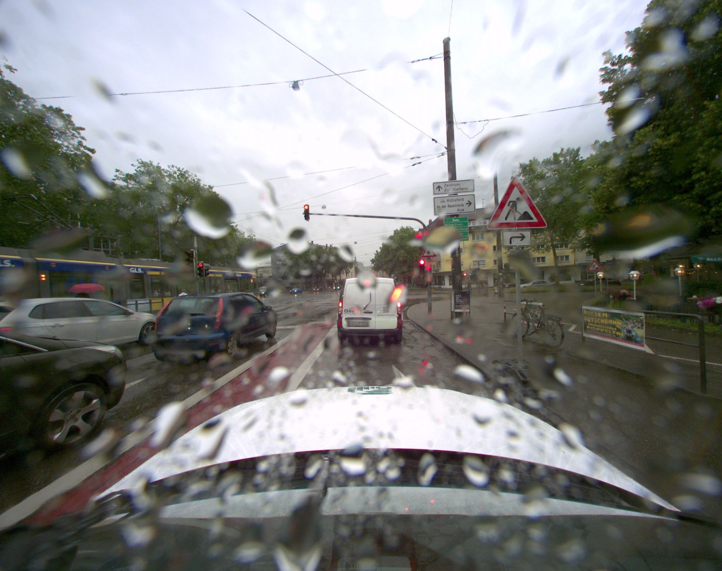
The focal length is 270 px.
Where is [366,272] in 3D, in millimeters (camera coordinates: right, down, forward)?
(23, -292, 7018)

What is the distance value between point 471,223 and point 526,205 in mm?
7966

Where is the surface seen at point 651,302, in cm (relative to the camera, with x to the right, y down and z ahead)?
(1328, 87, 1259)

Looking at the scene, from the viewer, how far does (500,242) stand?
151 inches

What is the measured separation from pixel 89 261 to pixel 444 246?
1570 centimetres

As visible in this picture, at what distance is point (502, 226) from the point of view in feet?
12.6

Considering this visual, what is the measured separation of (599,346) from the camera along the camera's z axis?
273 inches

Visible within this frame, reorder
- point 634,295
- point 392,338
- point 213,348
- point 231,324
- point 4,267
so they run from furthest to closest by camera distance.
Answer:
1. point 634,295
2. point 4,267
3. point 392,338
4. point 231,324
5. point 213,348

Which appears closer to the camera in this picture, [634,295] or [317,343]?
[317,343]

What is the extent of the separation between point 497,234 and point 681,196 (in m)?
15.3

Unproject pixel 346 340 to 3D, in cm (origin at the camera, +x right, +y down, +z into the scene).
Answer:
(-48, 141, 682)

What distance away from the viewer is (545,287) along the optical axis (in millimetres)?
32648

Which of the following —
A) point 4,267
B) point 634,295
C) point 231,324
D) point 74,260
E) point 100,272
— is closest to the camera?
point 231,324

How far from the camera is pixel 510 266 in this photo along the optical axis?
52.3 meters

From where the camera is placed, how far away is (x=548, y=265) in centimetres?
5184

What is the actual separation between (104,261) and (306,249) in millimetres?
67492

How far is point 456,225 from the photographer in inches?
452

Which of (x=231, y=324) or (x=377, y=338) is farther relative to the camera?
(x=377, y=338)

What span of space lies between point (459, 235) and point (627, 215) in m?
12.3

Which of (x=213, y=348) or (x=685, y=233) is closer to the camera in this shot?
(x=213, y=348)

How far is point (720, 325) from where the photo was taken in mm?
8964

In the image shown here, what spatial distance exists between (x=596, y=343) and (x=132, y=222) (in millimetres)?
48224

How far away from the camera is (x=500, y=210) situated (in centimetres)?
383
